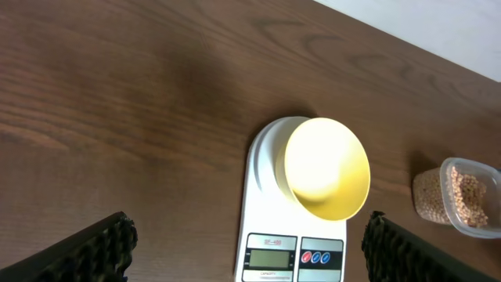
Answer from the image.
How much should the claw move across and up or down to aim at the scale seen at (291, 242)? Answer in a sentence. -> Relative to where the gripper currently aims, the scale seen at (291, 242) lies 49 millimetres to the right and 178 millimetres down.
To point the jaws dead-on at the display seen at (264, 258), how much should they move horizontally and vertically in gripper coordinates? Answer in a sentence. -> To line the gripper up with the display seen at (264, 258) in its own frame, it should move 15 millimetres to the right and 183 millimetres down.
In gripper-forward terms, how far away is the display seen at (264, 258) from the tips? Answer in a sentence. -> Along where the gripper points, the separation between its tips and the display seen at (264, 258) is 136 millimetres.
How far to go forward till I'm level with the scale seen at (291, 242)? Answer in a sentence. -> In the gripper's forward direction, the gap from the tips to the scale seen at (291, 242) measures 156 millimetres.
